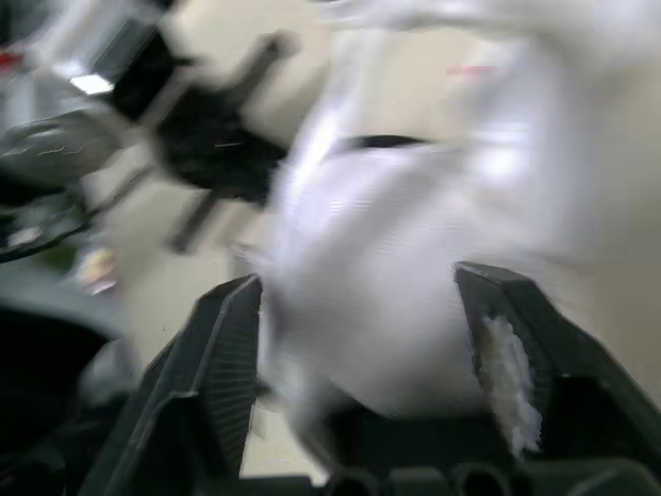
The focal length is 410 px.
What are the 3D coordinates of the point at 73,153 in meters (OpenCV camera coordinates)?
(-0.157, -0.061, 0.242)

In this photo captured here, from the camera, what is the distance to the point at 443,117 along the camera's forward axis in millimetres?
192

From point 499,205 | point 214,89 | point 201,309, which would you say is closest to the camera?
point 201,309

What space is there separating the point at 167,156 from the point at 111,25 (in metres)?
0.063

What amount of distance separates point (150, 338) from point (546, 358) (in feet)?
0.731

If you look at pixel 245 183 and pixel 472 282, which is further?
pixel 245 183

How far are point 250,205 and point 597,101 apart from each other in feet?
0.569

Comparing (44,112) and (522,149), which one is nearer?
(522,149)

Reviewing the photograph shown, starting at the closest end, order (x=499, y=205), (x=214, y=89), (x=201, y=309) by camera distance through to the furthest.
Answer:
(x=201, y=309), (x=499, y=205), (x=214, y=89)

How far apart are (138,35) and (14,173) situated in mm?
158

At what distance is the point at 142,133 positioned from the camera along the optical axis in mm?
187

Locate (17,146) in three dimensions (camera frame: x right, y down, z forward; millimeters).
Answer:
(-182, -62, 230)

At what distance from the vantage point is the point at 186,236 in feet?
0.749

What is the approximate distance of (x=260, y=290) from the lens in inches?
3.66

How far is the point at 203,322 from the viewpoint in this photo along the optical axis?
0.237 feet

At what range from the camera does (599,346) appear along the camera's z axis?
2.50 inches

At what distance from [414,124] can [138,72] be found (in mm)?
125

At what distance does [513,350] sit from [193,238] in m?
0.199

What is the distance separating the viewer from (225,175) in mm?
209

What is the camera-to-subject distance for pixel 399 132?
200mm

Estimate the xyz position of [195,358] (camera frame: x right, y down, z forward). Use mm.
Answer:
(-22, 17, 65)

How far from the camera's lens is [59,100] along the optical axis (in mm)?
217

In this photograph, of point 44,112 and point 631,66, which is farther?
point 44,112
